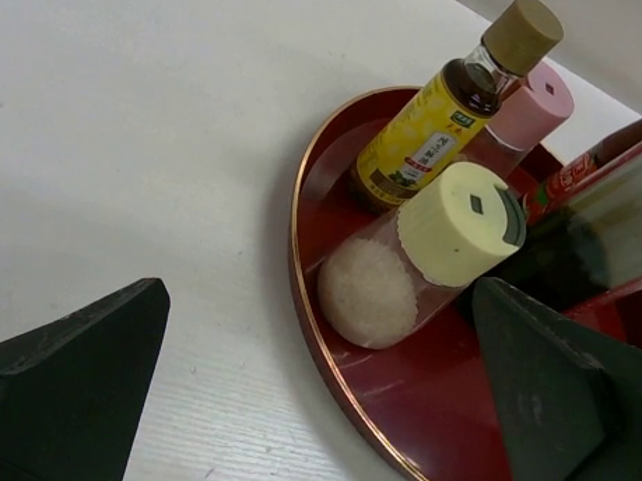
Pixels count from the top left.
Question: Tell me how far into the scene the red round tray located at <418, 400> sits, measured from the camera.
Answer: 29.9 centimeters

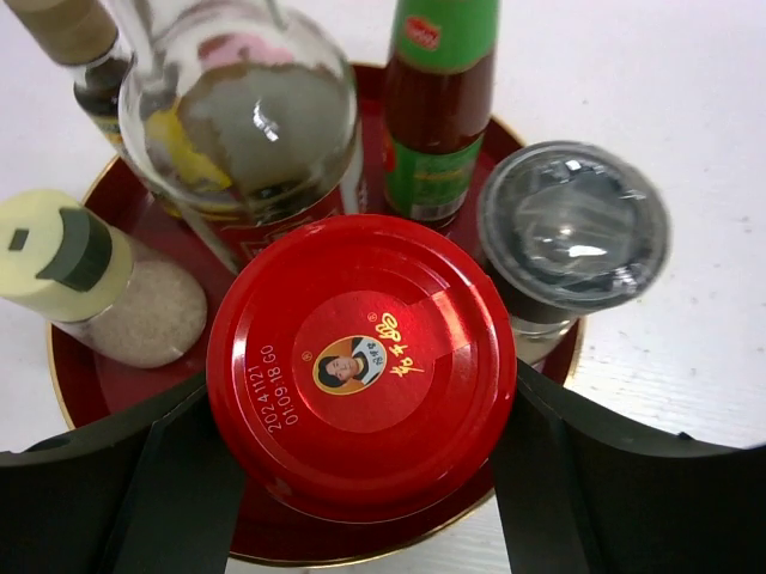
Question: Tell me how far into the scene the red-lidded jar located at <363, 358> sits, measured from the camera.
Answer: 9.7 centimeters

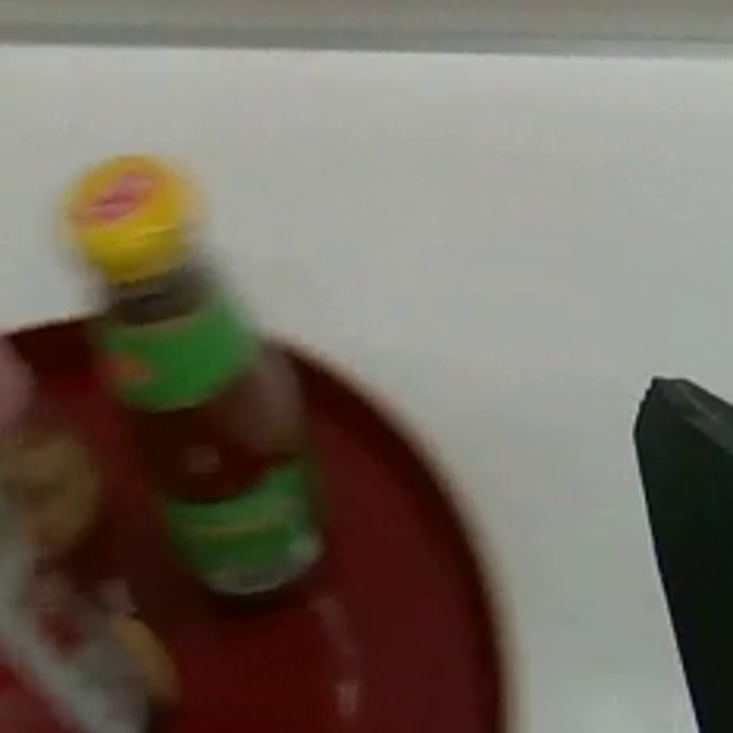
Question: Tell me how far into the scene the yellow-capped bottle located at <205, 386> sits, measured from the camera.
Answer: 33.2 centimeters

